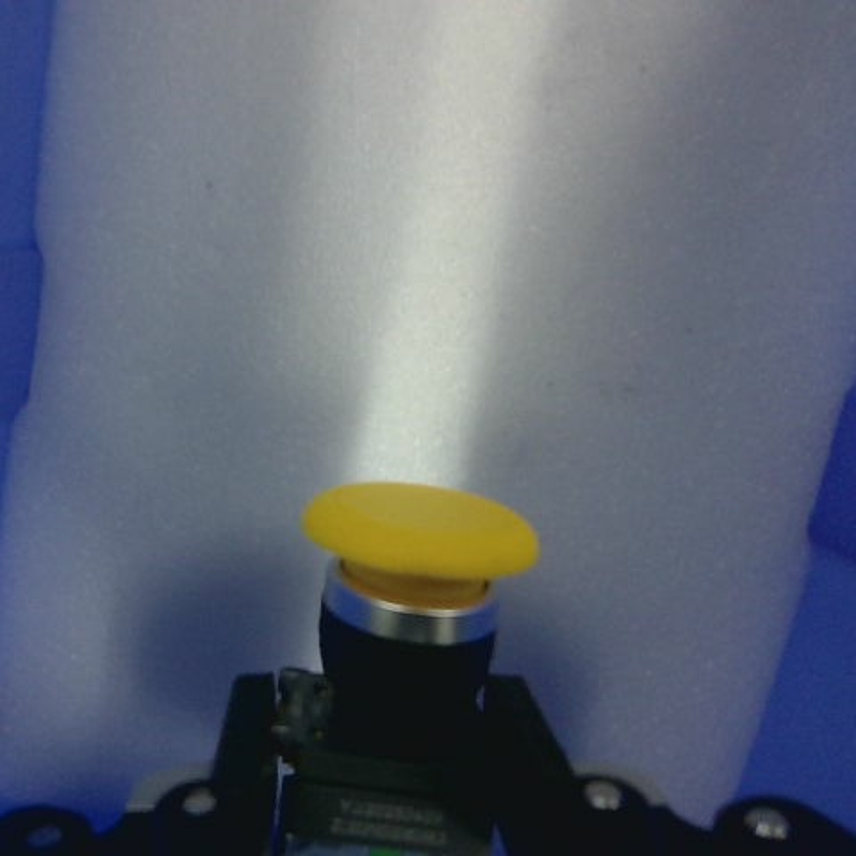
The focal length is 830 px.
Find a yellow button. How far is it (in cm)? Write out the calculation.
Position in the image: (387, 526)
Edge pixels: (303, 519), (537, 543)
Size in the image = sqrt((537 - 303)**2 + (543 - 519)**2) = 235 px
Real size ~ 4.3 cm
Distance = focal length * real size / size in the image = 830 * 4.3 / 235 = 15.2 cm
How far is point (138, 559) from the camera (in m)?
0.18
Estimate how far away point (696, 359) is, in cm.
17.3
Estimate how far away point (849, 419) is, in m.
0.17
